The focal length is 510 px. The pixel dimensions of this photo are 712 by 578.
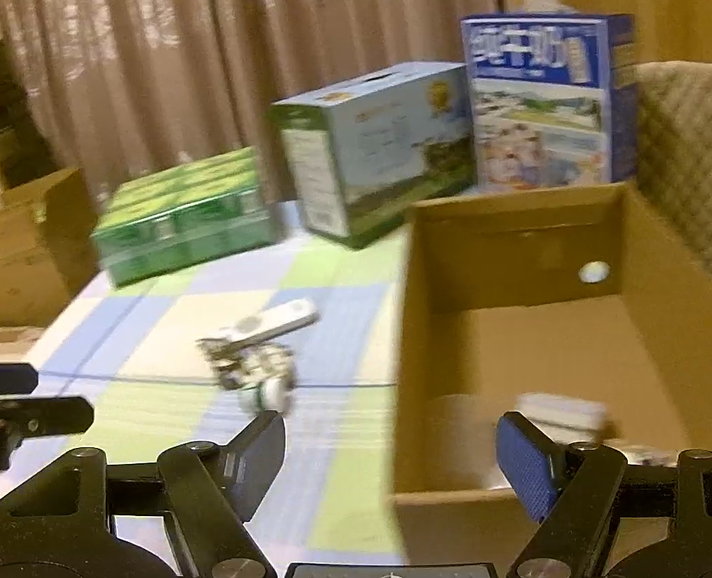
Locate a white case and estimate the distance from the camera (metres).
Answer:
(562, 410), 0.329 metres

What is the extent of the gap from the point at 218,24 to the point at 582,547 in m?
1.732

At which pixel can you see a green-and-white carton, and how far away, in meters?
(378, 149), 0.674 meters

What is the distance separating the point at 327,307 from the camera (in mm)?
602

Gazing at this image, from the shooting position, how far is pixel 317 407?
18.30 inches

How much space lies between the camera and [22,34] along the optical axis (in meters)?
1.612

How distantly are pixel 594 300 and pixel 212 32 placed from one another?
1.486 meters

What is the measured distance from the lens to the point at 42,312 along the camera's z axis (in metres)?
1.303

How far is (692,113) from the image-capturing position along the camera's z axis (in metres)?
0.629

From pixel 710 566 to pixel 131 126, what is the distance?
200.4cm

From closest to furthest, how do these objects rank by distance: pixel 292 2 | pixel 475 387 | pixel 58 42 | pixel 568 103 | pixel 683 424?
1. pixel 683 424
2. pixel 475 387
3. pixel 568 103
4. pixel 292 2
5. pixel 58 42

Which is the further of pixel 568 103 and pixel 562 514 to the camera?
pixel 568 103

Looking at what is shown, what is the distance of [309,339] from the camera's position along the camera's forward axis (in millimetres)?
557

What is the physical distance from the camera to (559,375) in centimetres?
43.2

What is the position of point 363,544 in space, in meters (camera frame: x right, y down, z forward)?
(0.003, 0.177, 0.332)

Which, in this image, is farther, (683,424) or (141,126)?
(141,126)

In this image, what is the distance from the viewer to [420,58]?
1.431m

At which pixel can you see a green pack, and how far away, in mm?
(183, 222), 720 mm

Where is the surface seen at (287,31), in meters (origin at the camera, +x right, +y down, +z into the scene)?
(-0.222, -0.801, 1.480)

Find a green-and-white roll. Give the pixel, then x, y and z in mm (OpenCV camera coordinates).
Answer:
(273, 393), at (-75, 94, 462)

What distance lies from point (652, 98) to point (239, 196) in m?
0.622

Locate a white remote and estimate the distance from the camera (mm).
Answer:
[277,320], 576 mm

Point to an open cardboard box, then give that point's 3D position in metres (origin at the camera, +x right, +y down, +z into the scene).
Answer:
[656,302], at (0.257, 0.011, 0.394)
